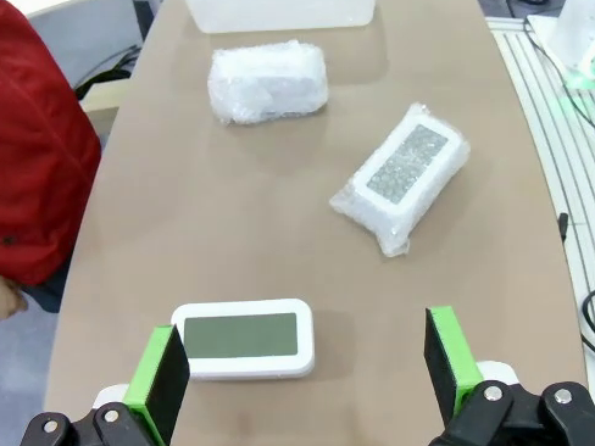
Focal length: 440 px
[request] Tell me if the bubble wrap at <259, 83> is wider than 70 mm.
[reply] yes
